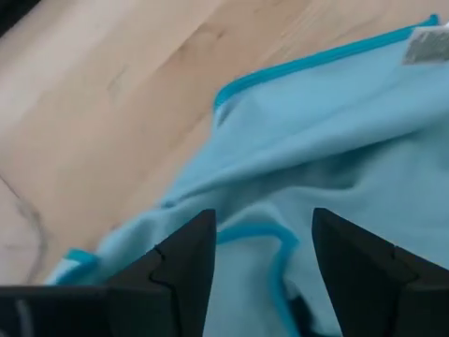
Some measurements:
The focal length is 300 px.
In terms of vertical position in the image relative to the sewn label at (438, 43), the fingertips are further down.
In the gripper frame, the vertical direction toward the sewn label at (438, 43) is up.
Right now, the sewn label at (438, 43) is 5.0 inches from the gripper tips.
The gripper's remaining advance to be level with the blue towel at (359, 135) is 1.5 inches.
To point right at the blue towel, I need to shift 1.8 inches to the right and 0.9 inches up.
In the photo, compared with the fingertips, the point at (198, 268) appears lower.
